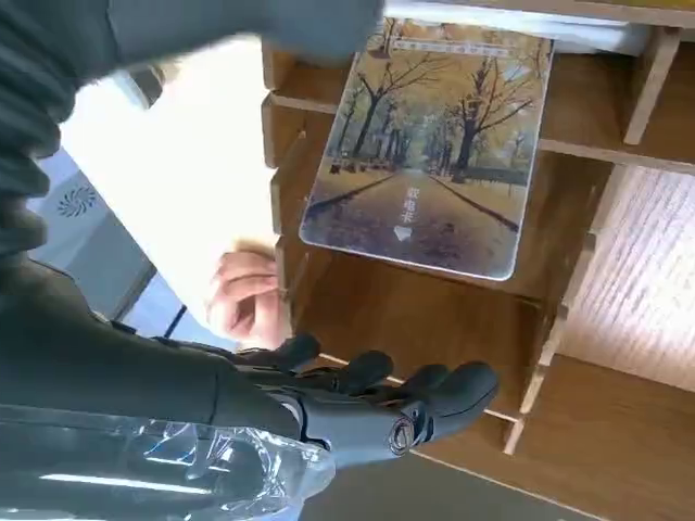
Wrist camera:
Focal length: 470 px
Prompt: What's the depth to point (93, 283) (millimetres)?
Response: 1145 mm.

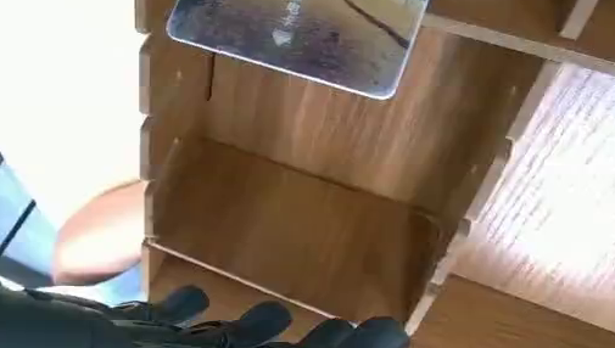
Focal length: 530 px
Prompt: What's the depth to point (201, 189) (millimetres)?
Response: 214 mm.

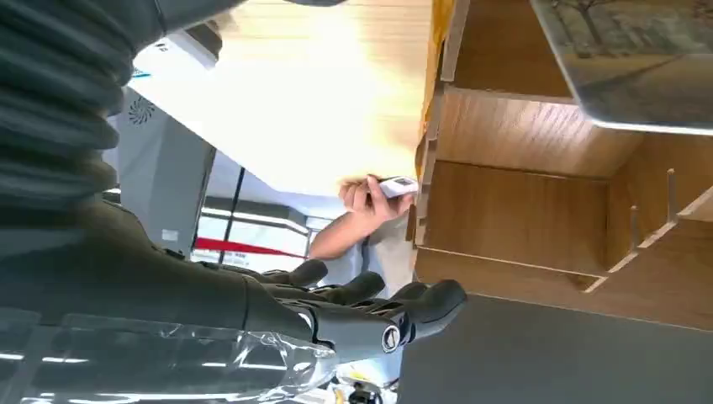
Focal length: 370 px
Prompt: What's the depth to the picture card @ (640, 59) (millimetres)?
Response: 62 mm.

